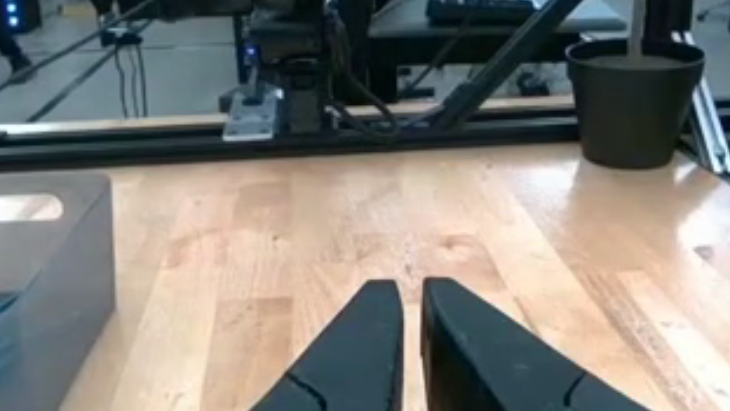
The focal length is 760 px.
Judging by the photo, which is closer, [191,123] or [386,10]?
[191,123]

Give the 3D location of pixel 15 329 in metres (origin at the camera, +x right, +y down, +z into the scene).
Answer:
(-0.157, 0.056, 0.336)

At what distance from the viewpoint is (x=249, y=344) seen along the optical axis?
0.446m

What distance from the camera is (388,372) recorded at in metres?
0.077

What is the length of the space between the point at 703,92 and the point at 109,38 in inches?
34.31

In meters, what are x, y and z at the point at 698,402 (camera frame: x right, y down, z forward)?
(0.165, 0.097, 0.388)

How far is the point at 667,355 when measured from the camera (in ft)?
1.396

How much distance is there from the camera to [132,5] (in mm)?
1122

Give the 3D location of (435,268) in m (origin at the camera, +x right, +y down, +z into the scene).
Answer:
(0.047, 0.043, 0.526)

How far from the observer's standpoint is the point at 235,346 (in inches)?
17.46

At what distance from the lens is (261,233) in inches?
23.08

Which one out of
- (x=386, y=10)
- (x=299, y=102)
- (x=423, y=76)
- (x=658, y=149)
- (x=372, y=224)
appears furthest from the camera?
(x=386, y=10)

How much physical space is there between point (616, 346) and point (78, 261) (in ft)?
0.986

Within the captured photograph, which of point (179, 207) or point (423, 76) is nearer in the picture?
point (179, 207)

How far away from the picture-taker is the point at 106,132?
797 mm

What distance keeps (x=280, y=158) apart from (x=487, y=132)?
0.683 feet

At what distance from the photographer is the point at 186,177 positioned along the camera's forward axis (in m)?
0.710

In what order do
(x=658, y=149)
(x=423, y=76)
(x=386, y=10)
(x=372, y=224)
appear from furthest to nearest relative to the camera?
(x=386, y=10), (x=423, y=76), (x=658, y=149), (x=372, y=224)

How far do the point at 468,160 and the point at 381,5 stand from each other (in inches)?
19.36

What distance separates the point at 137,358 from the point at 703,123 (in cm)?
54.1

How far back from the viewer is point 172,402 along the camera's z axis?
39.5 centimetres

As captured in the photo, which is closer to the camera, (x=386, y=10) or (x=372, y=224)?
(x=372, y=224)

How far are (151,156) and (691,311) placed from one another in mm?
505
